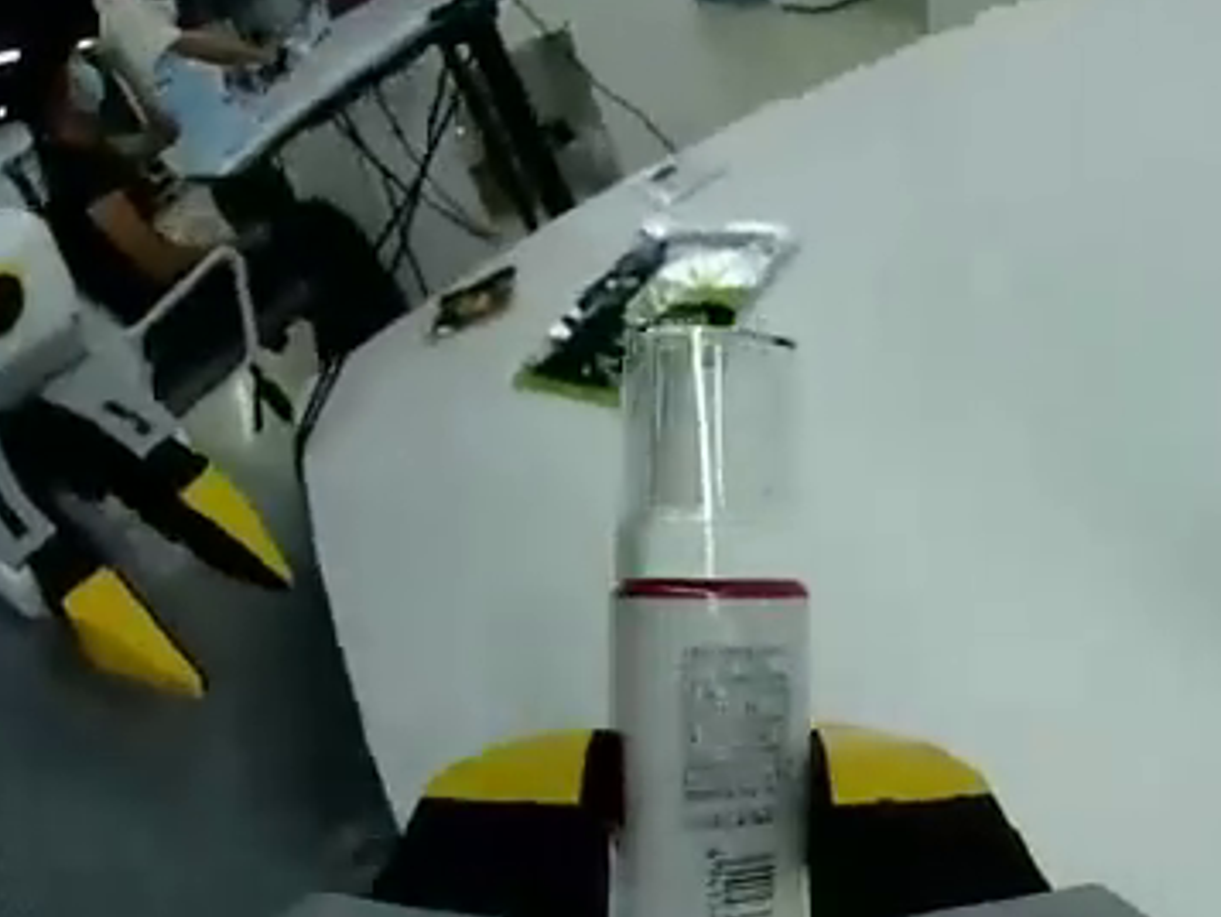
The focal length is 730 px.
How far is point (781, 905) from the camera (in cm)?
9.2
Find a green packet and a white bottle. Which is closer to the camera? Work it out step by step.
Green packet: pixel (682, 272), depth ≈ 41.6 cm
White bottle: pixel (713, 614), depth ≈ 10.0 cm
Comparison: 10.0 < 41.6
Closer to the camera: white bottle
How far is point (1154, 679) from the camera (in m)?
0.185
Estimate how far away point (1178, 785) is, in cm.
15.9
